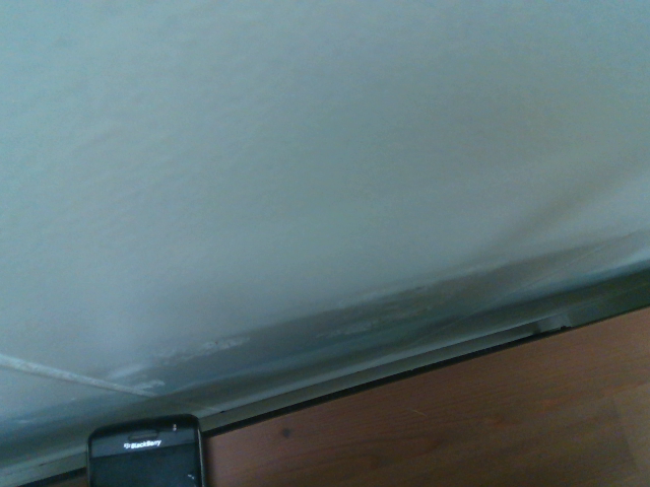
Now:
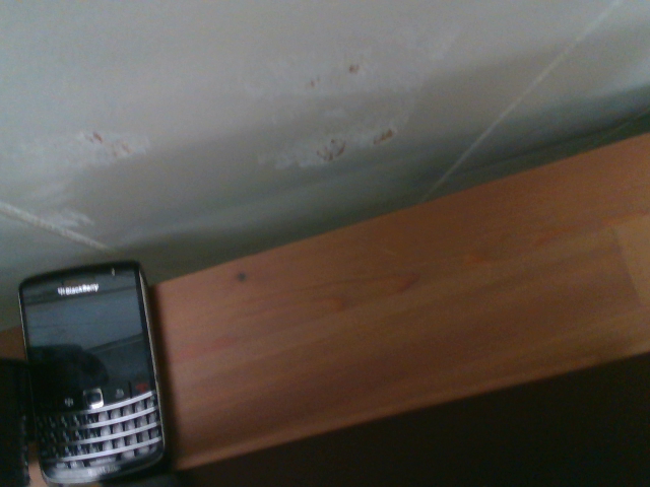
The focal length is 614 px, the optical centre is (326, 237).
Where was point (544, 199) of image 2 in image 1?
[552, 368]
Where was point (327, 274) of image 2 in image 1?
[363, 432]
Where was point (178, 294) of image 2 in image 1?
[228, 448]
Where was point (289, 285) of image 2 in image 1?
[329, 442]
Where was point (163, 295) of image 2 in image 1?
[215, 448]
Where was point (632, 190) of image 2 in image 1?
[626, 362]
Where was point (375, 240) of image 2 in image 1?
[406, 402]
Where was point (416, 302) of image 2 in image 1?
[443, 462]
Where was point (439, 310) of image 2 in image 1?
[463, 470]
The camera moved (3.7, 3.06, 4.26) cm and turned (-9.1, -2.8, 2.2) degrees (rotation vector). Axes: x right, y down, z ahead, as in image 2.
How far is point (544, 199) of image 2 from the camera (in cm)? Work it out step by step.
In image 1: (552, 368)
Lens distortion: small
Corrected for the turn = (552, 368) rotated by (9.1, 2.8, -2.2) degrees = (585, 261)
Parallax in y = 261 − 199 = 62 px
Pixels from centre = 261 − 237 = 24 px
Depth = (focal length × move down − pixels from centre × move ahead) ÷ parallax = (614 × 3.06 − 24 × 4.26) ÷ 62 = (1878.84 − 102.24) ÷ 62 = 1776.6 ÷ 62 = 28.7 cm
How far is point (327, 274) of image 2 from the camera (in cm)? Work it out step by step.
In image 1: (363, 432)
Lens distortion: small
Corrected for the turn = (363, 432) rotated by (9.1, 2.8, -2.2) degrees = (397, 328)
Parallax in x = 397 − 327 = 70 px
Pixels from centre = 397 − 326 = 71 px
Depth = (focal length × move right − pixels from centre × move ahead) ÷ parallax = (614 × 3.7 − 71 × 4.26) ÷ 70 = (2271.8 − 302.46) ÷ 70 = 1969.34 ÷ 70 = 28.1 cm
